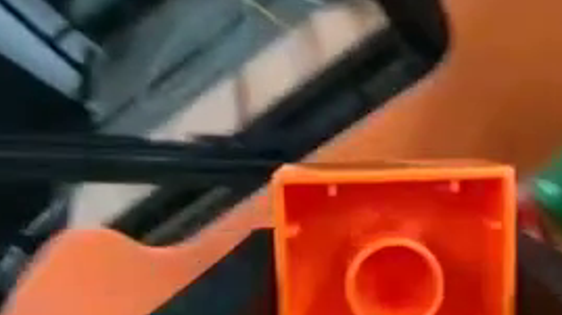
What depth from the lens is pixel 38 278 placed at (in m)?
0.307

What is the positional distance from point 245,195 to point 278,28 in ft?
6.777

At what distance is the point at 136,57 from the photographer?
10.532 ft

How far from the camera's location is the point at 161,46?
3.071 metres

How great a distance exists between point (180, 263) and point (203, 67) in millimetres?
2349

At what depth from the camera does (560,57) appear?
25.6 cm

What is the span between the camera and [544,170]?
272 mm

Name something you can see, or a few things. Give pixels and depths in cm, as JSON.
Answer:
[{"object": "small orange cube", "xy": [395, 286], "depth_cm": 9.5}]

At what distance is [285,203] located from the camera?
3.71 inches

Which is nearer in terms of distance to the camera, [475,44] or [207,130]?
[475,44]

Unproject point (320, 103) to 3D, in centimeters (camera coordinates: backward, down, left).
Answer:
(-44.3, -3.6, -2.7)

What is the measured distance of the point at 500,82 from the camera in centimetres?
27.5

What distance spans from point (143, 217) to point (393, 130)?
0.247 metres

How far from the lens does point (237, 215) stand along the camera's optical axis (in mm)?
317

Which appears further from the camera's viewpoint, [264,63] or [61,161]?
[264,63]

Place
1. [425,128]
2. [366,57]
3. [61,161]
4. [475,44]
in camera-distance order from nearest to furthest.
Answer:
[475,44] → [425,128] → [61,161] → [366,57]

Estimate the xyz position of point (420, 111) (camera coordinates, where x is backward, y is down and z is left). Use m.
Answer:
(-0.285, -0.020, -0.060)

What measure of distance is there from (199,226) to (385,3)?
18.6 centimetres
